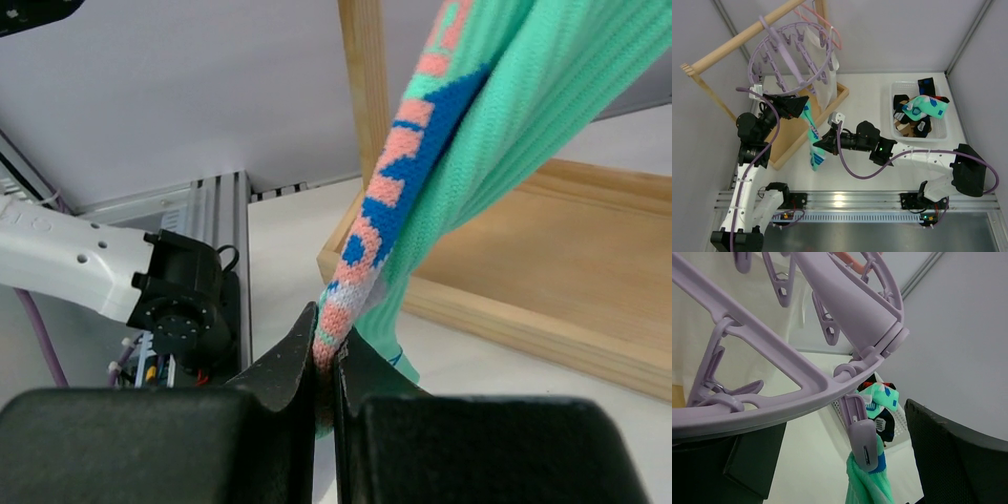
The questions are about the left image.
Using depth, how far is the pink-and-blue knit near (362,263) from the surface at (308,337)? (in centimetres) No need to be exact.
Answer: 3cm.
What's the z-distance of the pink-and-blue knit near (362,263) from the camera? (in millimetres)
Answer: 93mm.
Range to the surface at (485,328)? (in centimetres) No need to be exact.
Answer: 39cm.
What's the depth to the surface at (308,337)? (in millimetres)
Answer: 111mm.
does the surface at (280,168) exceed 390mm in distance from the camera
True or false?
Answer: True.
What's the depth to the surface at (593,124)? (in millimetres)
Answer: 589mm.
